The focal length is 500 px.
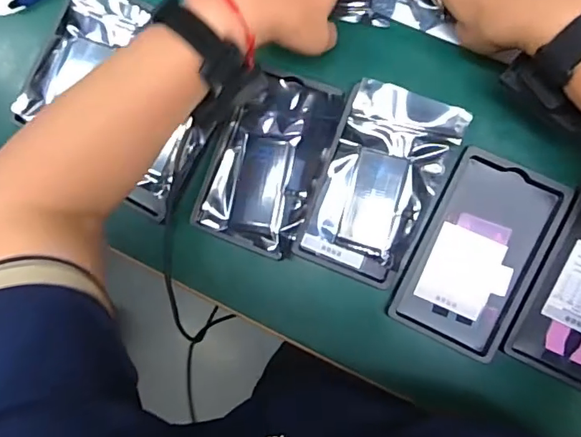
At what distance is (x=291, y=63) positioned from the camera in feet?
1.44

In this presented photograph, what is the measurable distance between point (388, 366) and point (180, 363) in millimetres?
256

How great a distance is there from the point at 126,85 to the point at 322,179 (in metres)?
0.18

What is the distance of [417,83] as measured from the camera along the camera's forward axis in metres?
0.44

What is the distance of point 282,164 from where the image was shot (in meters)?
0.44

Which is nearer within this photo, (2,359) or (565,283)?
(2,359)

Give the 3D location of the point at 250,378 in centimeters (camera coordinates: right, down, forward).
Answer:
(-4.8, 19.1, 59.3)

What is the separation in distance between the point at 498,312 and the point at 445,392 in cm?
8.0

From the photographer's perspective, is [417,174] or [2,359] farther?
[417,174]

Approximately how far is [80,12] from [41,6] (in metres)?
0.06

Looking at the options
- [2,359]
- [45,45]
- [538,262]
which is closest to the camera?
[2,359]

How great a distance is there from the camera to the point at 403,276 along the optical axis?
425 millimetres

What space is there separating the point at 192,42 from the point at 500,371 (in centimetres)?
35.2

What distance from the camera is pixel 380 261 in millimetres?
427

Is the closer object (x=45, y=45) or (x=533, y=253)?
(x=533, y=253)

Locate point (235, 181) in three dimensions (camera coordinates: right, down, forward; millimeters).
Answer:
(-50, -34, 454)

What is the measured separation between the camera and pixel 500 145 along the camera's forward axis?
16.82 inches

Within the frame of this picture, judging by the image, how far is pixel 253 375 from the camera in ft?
1.96

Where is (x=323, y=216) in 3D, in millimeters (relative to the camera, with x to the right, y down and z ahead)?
(29, -2, 435)

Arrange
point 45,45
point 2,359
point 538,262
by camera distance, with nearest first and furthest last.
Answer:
point 2,359 → point 538,262 → point 45,45

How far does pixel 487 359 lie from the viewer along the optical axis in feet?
1.32

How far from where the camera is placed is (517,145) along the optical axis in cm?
42.3

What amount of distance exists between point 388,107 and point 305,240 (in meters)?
0.17
